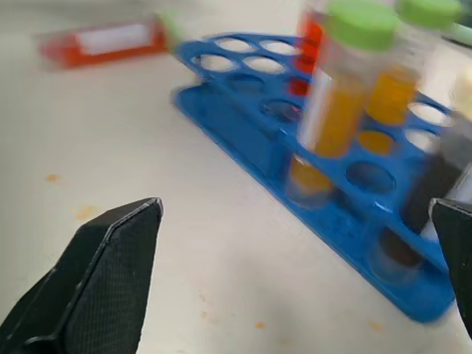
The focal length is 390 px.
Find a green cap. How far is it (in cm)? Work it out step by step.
Position in the image: (361, 24)
Edge pixels: (328, 15), (393, 32)
Span in pixels = sqrt((393 - 328)^2 + (32 - 15)^2) = 67 px
Physical span ≈ 3.1 cm
Distance from the camera = focal length * physical span / span in pixels = 390 * 3.1 / 67 = 18.0 cm
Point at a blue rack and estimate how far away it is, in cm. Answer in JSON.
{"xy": [242, 105], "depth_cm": 25.1}
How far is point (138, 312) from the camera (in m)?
0.082
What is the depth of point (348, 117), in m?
0.211
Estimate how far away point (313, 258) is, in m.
0.230
